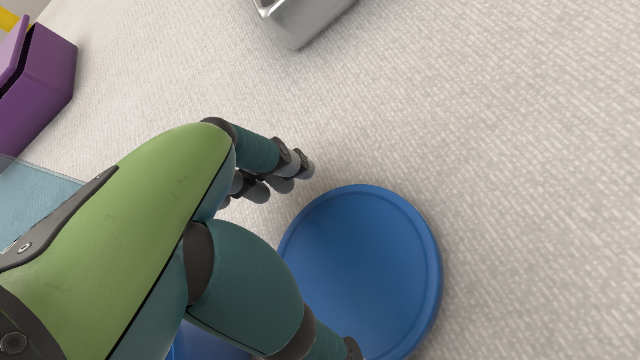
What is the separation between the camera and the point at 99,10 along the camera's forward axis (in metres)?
0.695

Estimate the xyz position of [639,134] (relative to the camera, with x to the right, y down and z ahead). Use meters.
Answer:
(0.139, -0.020, 0.159)

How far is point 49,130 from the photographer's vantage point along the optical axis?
59.4 cm

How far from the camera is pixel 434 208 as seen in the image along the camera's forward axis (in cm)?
19.7

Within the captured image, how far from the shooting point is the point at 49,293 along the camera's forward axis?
6.7 centimetres

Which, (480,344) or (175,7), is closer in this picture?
(480,344)

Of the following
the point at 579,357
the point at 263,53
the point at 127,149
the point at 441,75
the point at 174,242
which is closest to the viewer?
the point at 174,242

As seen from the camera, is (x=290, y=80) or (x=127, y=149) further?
(x=127, y=149)

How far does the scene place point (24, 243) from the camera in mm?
80

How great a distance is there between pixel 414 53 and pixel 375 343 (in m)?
0.180

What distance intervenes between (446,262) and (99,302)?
15.6 centimetres

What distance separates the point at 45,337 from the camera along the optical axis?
6.0 centimetres

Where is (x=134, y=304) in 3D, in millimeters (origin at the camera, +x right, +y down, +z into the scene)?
(-37, 25, 73)

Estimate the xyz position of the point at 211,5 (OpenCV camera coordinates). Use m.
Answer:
(-0.130, -0.208, 0.439)

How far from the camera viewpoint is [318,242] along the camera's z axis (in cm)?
22.1

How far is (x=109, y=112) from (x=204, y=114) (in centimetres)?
21.3

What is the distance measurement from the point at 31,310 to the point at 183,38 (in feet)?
1.458

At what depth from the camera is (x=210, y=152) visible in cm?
11.7

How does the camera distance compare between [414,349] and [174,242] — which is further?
[414,349]

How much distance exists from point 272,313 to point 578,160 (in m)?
0.154

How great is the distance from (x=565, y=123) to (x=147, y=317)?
0.193 metres

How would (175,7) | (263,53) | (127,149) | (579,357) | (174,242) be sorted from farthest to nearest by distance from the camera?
(175,7) → (127,149) → (263,53) → (579,357) → (174,242)

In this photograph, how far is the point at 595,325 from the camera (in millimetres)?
144
